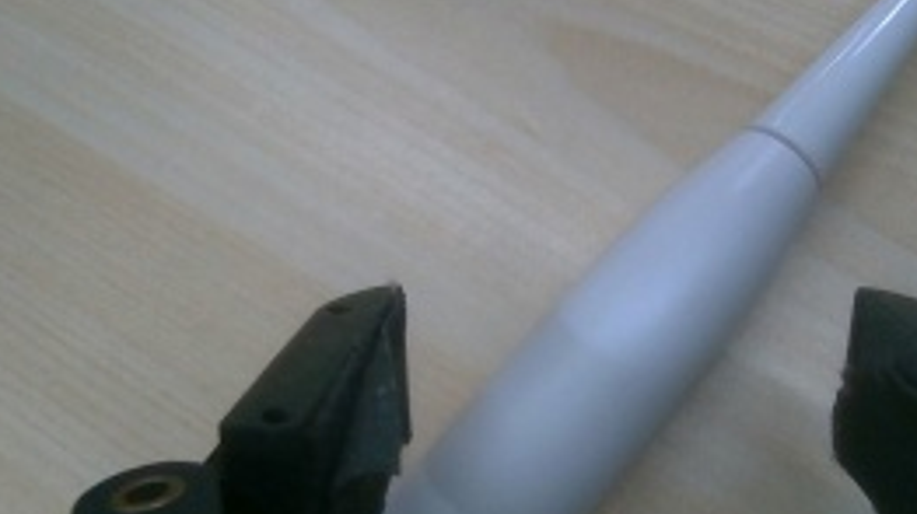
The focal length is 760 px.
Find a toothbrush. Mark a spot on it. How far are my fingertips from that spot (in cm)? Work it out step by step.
Where the fingertips would meet: pixel (615, 330), depth ~ 11.2 cm
Toothbrush: pixel (491, 505), depth ~ 11.6 cm
Ahead = object depth - fingertip depth = 11.6 - 11.2 = 0.4 cm
Right of the fingertips ~ -1.8 cm
Down from the fingertips ~ 2.7 cm
Distance = sqrt(ahead**2 + right**2 + down**2) = sqrt(0.4**2 + (-1.8)**2 + 2.7**2) = 3.3 cm
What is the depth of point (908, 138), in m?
0.141
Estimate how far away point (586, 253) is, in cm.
14.0
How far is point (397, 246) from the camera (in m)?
0.143
